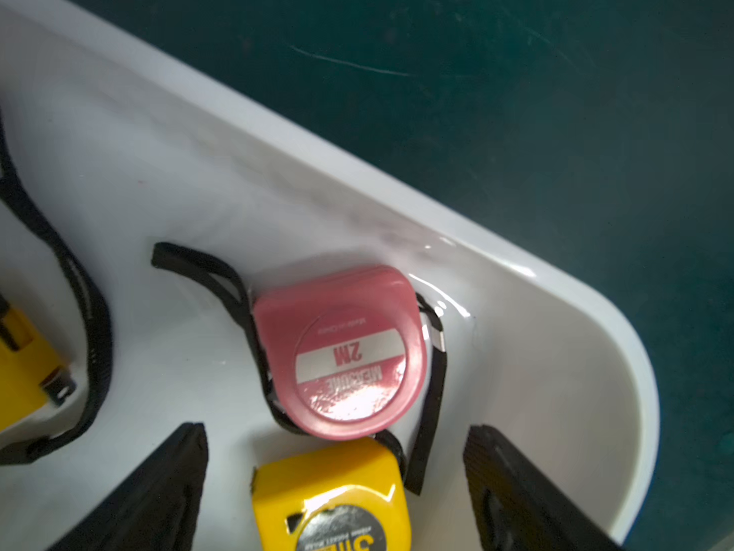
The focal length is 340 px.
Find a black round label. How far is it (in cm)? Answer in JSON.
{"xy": [341, 539], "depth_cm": 13.0}
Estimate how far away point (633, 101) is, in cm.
14.4
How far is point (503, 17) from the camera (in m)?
0.131
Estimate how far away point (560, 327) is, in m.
0.096
